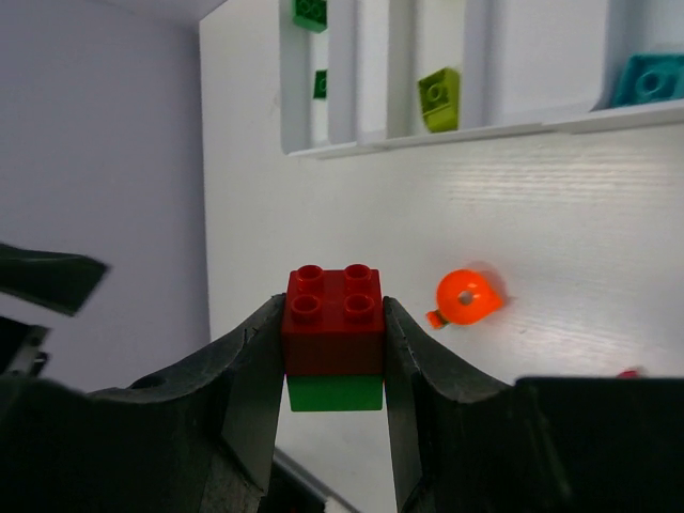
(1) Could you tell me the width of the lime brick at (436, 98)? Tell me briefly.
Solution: Around 1.4 in across.
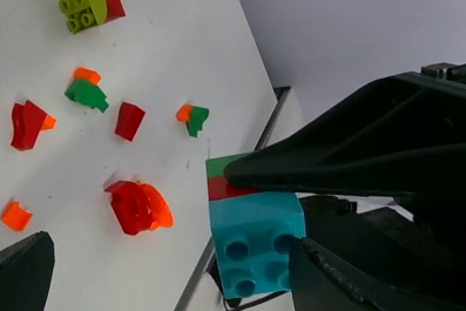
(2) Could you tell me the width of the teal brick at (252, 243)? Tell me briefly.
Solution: Around 1.2 in across.
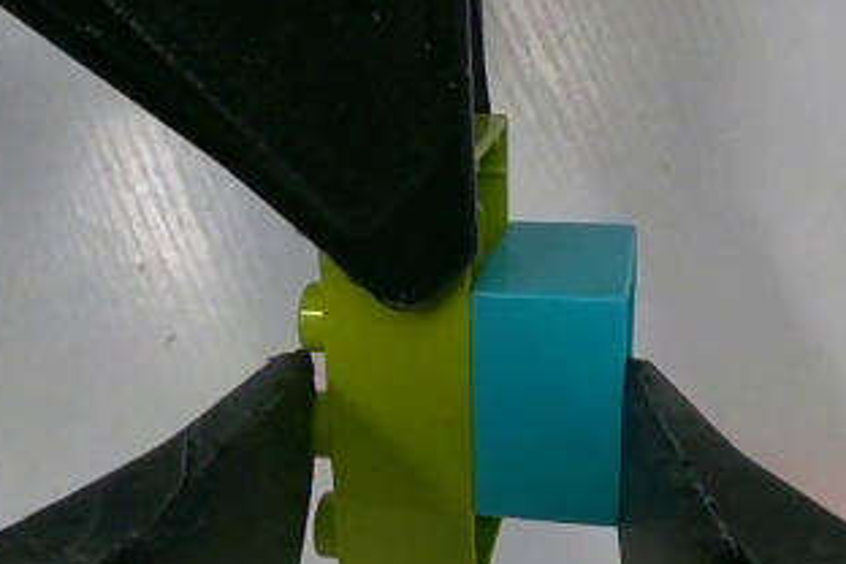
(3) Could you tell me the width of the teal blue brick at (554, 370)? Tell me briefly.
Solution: Around 0.7 in across.
